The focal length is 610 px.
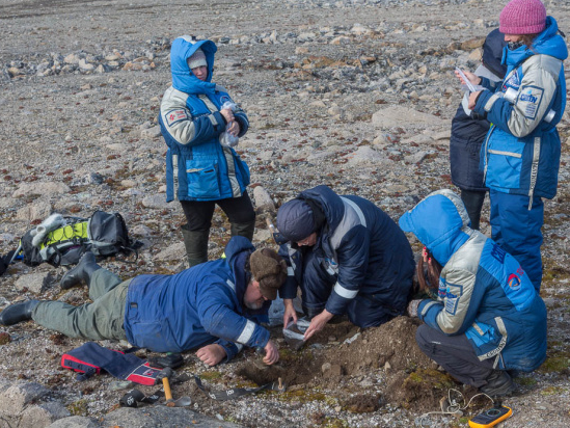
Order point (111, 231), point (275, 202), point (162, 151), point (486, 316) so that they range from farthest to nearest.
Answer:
point (162, 151), point (275, 202), point (111, 231), point (486, 316)

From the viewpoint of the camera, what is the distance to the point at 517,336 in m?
4.33

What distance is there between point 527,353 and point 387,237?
1439 mm

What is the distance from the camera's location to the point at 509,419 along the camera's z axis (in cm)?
415

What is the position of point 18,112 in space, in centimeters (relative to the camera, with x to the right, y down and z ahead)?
(-586, -222, 1337)

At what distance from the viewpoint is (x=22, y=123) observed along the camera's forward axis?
12.6m

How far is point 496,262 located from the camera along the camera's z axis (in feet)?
13.9

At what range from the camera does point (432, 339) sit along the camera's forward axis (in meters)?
4.58

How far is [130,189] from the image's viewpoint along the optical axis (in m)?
9.32

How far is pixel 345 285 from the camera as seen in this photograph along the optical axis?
498 cm

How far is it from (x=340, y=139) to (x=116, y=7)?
76.7 feet

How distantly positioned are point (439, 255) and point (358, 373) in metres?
1.28

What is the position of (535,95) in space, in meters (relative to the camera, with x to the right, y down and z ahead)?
(1.99, -0.95, 4.86)

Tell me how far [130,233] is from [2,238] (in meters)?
1.66

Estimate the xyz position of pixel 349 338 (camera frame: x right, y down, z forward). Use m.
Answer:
(0.58, 1.12, 5.48)

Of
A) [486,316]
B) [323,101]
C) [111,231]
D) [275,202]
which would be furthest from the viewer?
[323,101]

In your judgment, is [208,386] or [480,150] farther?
[480,150]

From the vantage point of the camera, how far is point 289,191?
9.03 m

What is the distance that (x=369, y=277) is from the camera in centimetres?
527

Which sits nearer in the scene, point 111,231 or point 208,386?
point 208,386

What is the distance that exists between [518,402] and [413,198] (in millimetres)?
4378

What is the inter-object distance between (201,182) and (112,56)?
44.7ft

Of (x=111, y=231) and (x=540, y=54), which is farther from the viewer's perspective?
(x=111, y=231)
